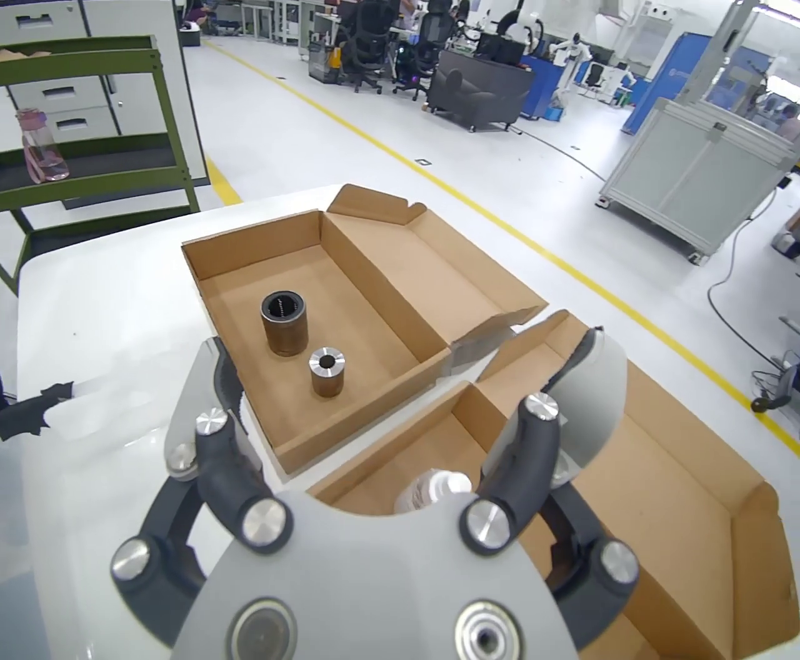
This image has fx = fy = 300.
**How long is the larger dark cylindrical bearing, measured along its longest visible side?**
Approximately 3.2 inches.

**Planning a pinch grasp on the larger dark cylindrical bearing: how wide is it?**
Approximately 1.9 inches.

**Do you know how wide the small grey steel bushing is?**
Approximately 1.4 inches.

